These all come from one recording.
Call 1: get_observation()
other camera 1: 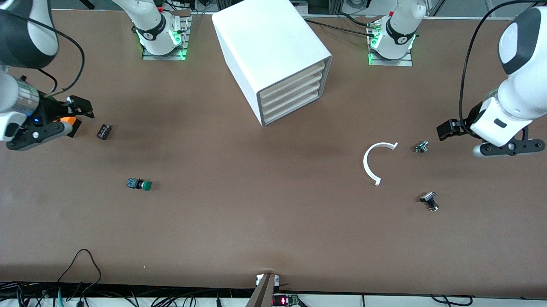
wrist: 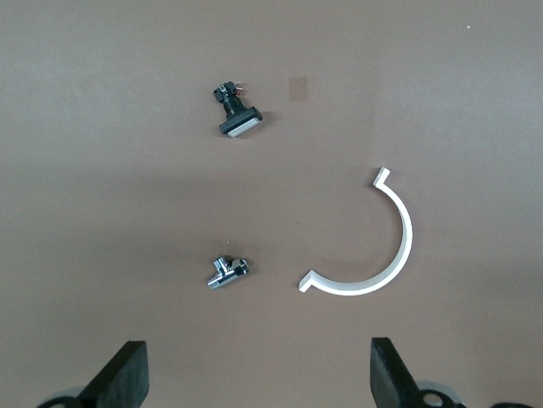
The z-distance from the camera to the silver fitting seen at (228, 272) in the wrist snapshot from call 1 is 52 centimeters.
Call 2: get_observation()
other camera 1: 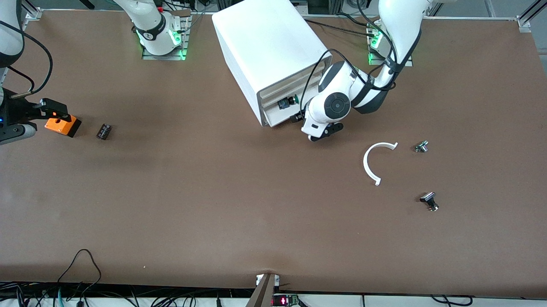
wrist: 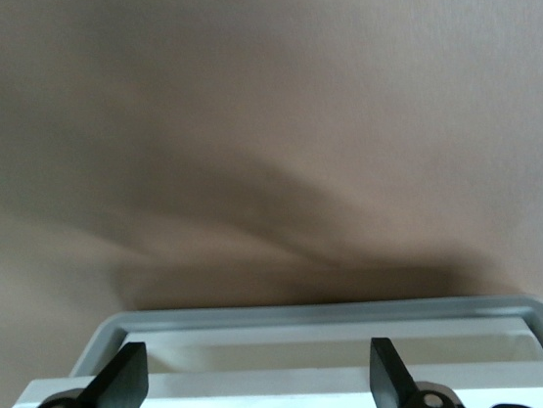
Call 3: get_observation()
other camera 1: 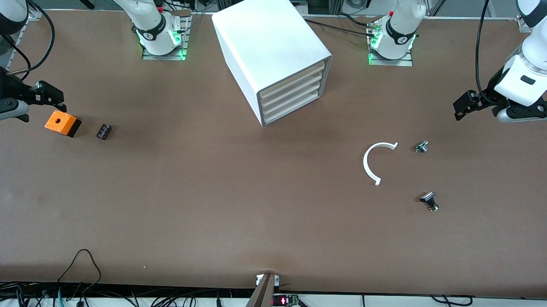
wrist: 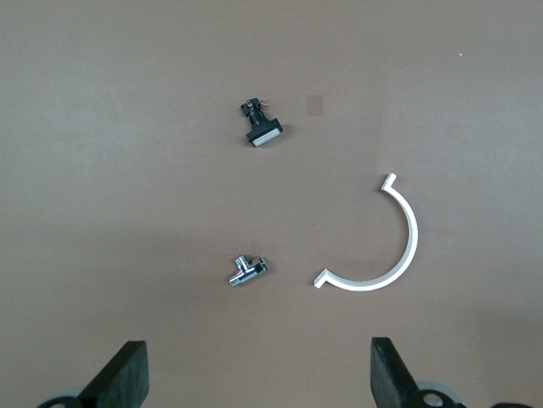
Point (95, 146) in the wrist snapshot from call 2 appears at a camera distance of 20 centimeters.
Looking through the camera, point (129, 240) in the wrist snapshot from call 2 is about 23 centimeters away.
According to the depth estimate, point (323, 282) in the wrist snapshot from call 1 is 50 centimeters from the camera.
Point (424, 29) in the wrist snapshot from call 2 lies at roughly 16 centimeters from the camera.
